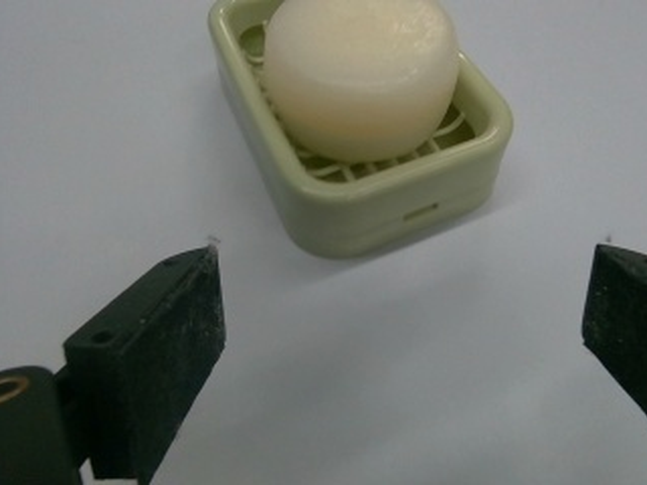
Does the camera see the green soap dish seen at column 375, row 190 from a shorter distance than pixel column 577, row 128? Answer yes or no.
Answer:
yes
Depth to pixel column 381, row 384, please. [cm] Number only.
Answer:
13.5
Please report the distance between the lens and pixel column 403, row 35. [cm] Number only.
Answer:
13.9
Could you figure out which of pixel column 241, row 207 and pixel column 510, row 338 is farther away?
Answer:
pixel column 241, row 207
